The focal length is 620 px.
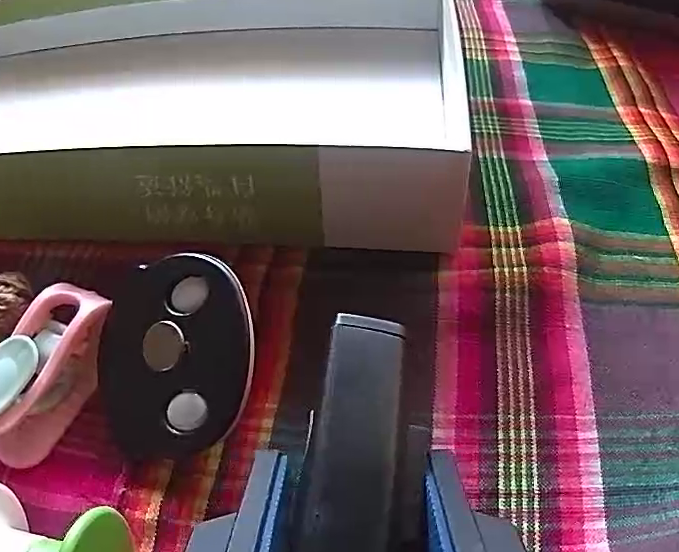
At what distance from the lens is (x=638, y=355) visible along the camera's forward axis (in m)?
0.15

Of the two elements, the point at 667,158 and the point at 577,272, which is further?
the point at 667,158

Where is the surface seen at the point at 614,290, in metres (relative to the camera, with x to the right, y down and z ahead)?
(0.077, 0.003, 0.161)

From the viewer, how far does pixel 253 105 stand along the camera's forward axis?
22.7 centimetres

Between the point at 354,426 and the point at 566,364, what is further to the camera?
the point at 566,364

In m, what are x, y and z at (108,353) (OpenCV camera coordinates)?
(-0.053, 0.017, 0.134)

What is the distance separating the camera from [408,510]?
105 mm

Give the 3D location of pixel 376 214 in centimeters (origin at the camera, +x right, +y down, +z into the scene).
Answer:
(1.0, -1.6, 16.1)

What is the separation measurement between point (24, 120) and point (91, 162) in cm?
11.2

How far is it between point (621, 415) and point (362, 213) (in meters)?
0.08

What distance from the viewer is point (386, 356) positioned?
4.84 inches

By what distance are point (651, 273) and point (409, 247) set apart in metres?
0.07

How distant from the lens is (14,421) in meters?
0.12

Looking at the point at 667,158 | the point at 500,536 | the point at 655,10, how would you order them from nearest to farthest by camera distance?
the point at 500,536
the point at 667,158
the point at 655,10

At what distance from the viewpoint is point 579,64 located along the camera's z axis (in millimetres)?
253

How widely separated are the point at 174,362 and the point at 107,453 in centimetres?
3.3

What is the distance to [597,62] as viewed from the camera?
254 mm

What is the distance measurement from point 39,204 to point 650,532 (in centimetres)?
18.5

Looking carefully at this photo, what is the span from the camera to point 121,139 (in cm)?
21.8

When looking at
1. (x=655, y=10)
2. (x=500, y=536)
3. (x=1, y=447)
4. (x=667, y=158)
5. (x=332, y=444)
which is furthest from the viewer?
(x=655, y=10)

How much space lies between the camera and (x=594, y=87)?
239 mm

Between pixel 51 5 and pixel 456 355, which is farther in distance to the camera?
pixel 51 5
